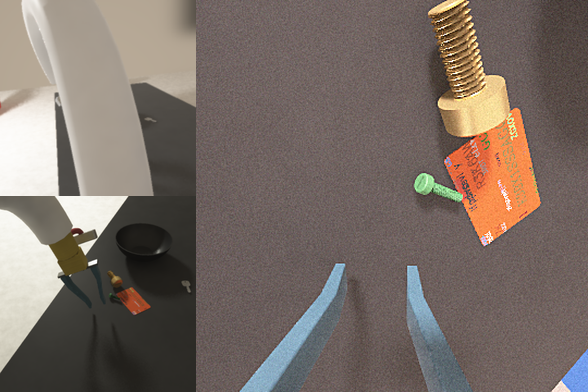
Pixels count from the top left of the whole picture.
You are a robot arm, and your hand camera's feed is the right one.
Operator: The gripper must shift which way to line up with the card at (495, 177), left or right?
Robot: right
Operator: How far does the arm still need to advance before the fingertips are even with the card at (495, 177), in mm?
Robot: 50 mm
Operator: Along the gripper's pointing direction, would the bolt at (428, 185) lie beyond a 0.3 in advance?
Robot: yep
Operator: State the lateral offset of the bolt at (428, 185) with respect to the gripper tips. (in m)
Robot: right by 0.027 m
